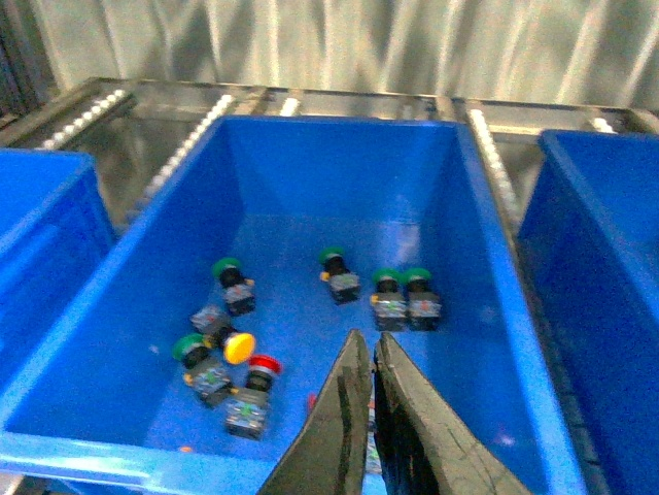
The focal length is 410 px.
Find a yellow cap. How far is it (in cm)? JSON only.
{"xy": [241, 344], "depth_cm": 45.7}
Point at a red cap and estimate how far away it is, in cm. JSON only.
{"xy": [259, 360], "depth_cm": 43.0}
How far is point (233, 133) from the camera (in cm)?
63.3
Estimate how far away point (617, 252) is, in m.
0.356
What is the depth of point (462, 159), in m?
0.536
